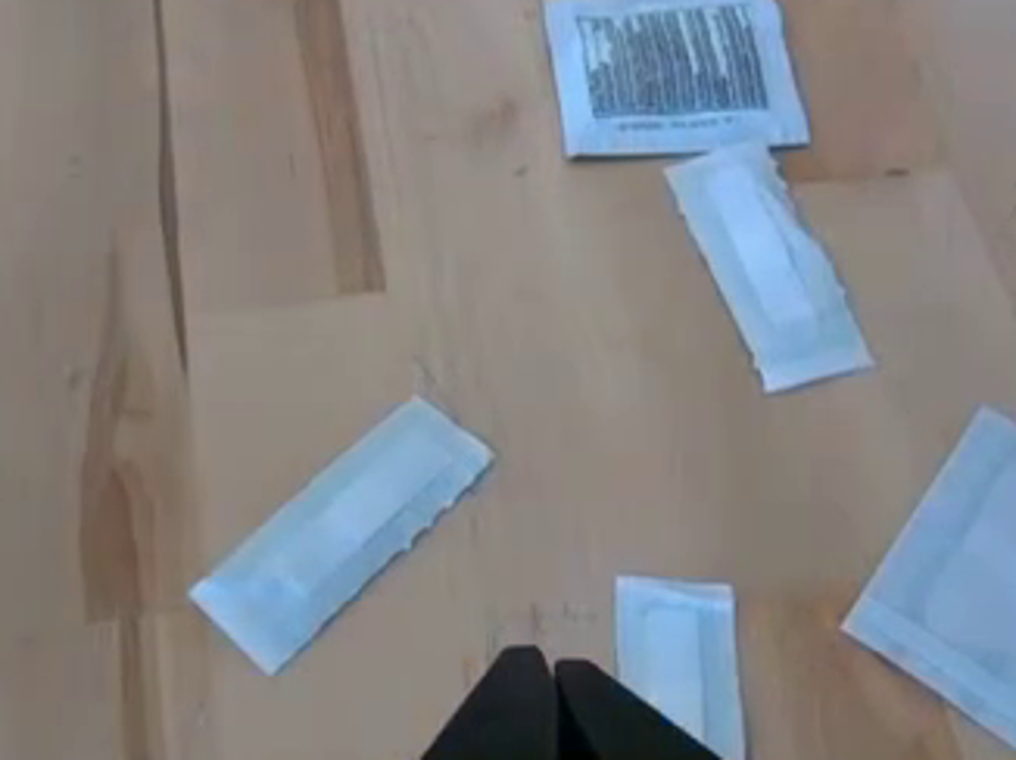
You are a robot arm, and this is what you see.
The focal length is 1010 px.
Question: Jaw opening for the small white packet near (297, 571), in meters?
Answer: Probably around 0.022 meters.

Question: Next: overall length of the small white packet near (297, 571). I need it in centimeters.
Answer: About 6.0 centimeters, I think.

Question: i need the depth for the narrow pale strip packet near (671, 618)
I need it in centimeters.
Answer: Roughly 18.8 centimeters from the viewpoint.

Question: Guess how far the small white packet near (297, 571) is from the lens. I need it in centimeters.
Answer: Approximately 19.1 centimeters.

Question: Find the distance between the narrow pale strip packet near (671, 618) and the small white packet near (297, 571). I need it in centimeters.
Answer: approx 7.1 centimeters

